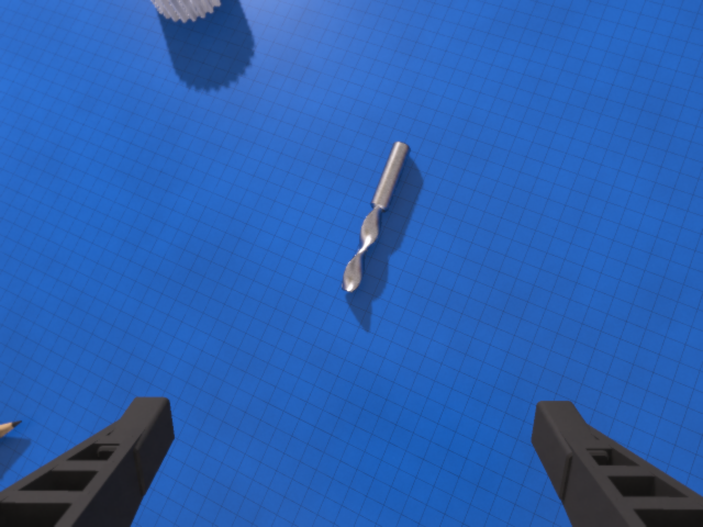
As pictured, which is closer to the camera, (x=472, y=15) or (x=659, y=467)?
(x=659, y=467)

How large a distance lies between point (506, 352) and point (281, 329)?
10.9cm

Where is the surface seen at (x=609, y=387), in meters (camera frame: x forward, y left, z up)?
(0.219, -0.115, -0.055)

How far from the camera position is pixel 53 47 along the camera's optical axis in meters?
0.30

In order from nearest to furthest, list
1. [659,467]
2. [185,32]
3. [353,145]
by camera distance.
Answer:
[659,467] < [353,145] < [185,32]

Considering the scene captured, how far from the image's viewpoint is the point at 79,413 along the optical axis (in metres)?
0.25

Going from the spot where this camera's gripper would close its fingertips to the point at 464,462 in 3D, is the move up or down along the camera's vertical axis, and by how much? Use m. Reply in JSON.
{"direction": "down", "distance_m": 0.048}

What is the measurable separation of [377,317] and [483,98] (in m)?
0.13

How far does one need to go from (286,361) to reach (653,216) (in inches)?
7.42

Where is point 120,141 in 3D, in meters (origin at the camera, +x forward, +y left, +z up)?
(0.282, 0.133, 0.070)

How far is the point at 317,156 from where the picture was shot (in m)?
0.26

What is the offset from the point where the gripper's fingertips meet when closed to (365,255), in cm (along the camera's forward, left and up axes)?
(11.1, -0.6, 4.6)

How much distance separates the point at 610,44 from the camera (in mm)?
253

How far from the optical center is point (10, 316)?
0.27m

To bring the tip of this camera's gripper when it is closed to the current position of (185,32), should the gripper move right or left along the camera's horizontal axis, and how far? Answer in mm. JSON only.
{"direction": "left", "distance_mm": 99}

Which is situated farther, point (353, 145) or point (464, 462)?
point (353, 145)

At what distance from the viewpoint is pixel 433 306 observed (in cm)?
23.7

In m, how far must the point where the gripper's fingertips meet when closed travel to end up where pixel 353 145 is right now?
0.17

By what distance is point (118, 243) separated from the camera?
0.881 feet

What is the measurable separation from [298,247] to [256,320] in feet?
0.14

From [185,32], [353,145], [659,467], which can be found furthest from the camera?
[185,32]

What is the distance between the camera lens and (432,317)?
23.6 centimetres

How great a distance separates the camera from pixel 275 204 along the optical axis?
260 mm

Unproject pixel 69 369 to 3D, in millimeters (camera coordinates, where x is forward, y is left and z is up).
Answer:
(257, 147, -55)

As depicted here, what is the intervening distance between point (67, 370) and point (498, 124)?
0.26 meters

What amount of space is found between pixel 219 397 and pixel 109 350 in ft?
0.21
